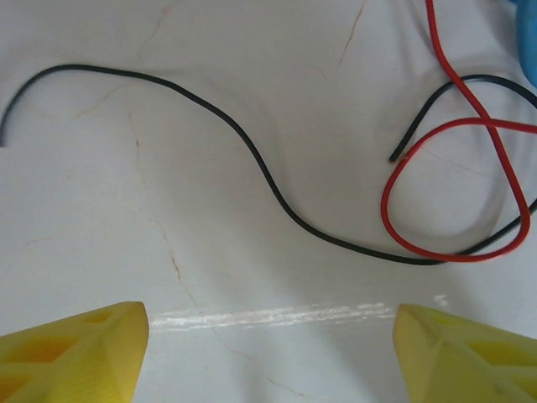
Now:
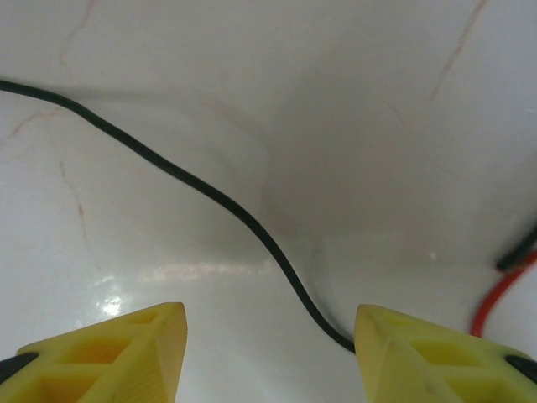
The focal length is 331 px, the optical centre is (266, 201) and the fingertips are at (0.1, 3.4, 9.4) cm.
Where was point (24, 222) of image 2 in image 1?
[100, 155]
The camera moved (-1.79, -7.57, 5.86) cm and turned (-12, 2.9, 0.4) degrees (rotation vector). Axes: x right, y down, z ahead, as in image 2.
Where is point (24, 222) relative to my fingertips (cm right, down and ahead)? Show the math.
Match in image 1: (100, 155)
Lens distortion: small
Corrected for the turn = (100, 155) rotated by (12, -2.9, -0.4) degrees = (68, 80)
Disparity in y = 80 - 222 = -142 px
Pixels from centre = 80 - 201 = -121 px
Depth = (focal length · move down - pixels from centre · move ahead) / disparity = (331 · (-7.57) - (-121) · 5.86) / (-142) = (-2505.67 - (-709.06)) / (-142) = -1796.61 / (-142) = 12.7 cm
Right of the camera = (x - centre x) · depth / focal length = (24 - 266) · 12.7 / 331 = -9.3 cm
Down from the camera = (y - centre y) · depth / focal length = (222 - 201) · 12.7 / 331 = 0.8 cm
From the fingertips = (right, down, depth) - fingertips = (-9.3, 0.8, 12.7) - (0.1, 3.4, 9.4) = (-9.4, -2.6, 3.3) cm
If I closed now, would that point be between the fingertips? no
